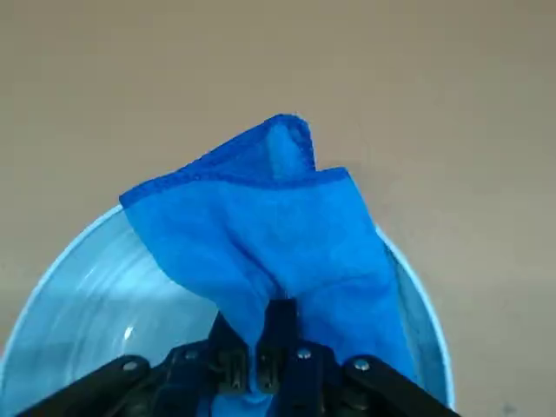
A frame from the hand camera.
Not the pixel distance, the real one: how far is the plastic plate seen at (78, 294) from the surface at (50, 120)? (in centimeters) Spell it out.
Eleven centimetres
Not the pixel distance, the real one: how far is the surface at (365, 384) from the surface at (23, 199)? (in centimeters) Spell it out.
Twenty centimetres
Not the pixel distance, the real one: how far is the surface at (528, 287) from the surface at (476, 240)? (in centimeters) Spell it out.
Four centimetres
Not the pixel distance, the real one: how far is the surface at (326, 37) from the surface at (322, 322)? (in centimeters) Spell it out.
Nineteen centimetres
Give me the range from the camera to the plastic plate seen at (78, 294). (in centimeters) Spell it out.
Sixteen centimetres
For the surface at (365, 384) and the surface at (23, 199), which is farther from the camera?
The surface at (23, 199)
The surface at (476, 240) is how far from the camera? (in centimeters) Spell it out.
Nineteen centimetres
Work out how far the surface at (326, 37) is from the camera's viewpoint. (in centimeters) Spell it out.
Twenty-three centimetres
